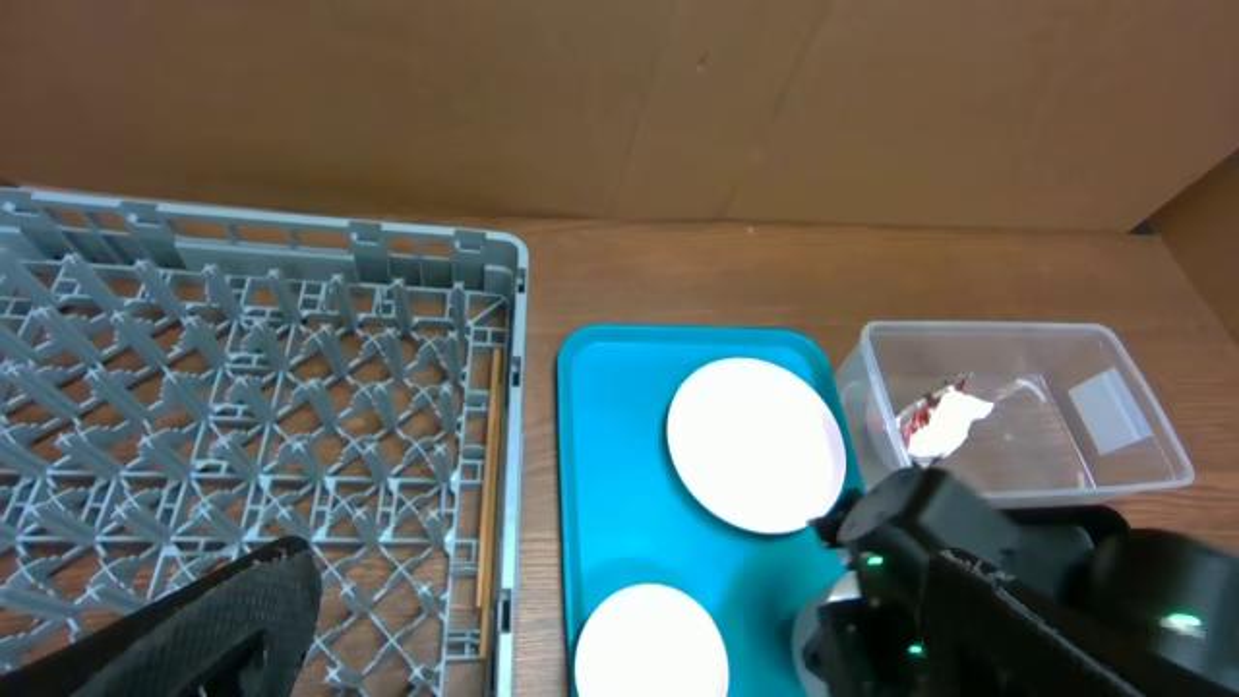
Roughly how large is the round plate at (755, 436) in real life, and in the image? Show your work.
Real span ≈ 17.7 cm
Opposite edges: (756, 361), (756, 531)
Apparent span = 531 - 361 = 170 px
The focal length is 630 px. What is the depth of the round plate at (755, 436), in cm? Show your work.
Depth = focal length * real span / apparent span = 630 * 17.7 / 170 = 65.6 cm
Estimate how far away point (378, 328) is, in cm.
62.6
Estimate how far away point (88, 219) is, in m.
0.55
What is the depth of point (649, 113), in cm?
63.2
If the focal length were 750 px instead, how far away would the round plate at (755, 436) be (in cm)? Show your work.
Depth = focal length * real span / apparent span = 750 * 17.7 / 170 = 78.1 cm
